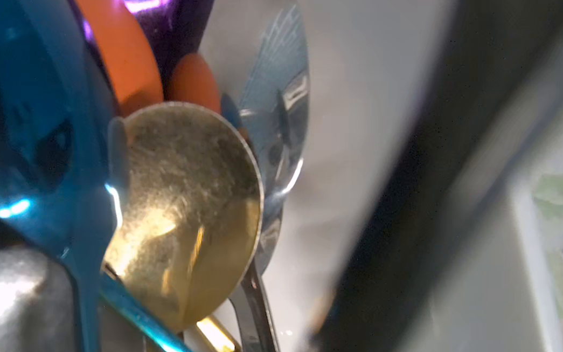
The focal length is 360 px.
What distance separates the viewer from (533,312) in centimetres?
21.0

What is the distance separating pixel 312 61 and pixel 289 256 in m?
0.060

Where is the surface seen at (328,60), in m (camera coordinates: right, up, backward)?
(0.013, 0.034, -0.137)

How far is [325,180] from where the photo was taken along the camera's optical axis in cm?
13.6

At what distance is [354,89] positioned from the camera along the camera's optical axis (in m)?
0.145

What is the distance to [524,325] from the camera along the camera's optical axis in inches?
8.08

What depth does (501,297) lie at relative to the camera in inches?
7.74

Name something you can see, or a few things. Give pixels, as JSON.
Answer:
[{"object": "gold bowl", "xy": [186, 206]}]

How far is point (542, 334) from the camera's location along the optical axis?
21.4 cm

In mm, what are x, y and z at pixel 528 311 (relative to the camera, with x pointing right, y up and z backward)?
(117, -65, -208)

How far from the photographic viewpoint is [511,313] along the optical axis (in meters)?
0.200

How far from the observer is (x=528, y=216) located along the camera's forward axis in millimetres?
215
